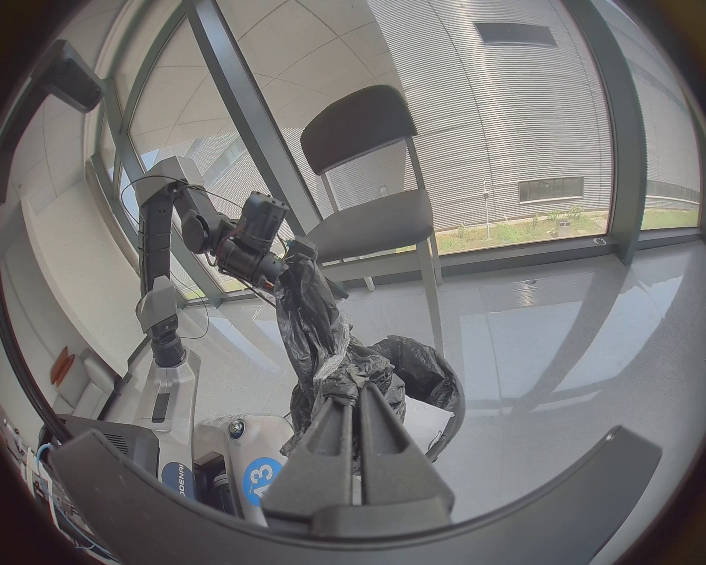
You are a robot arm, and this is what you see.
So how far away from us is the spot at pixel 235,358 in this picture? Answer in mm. 946 millimeters.
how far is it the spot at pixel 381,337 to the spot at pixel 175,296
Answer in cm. 300.4 centimeters.
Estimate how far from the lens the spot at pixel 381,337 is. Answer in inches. 28.1 inches.
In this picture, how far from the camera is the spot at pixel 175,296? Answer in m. 2.137 meters.
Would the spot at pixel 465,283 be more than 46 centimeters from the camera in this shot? Yes.
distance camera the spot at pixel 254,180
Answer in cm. 85.0 centimeters.
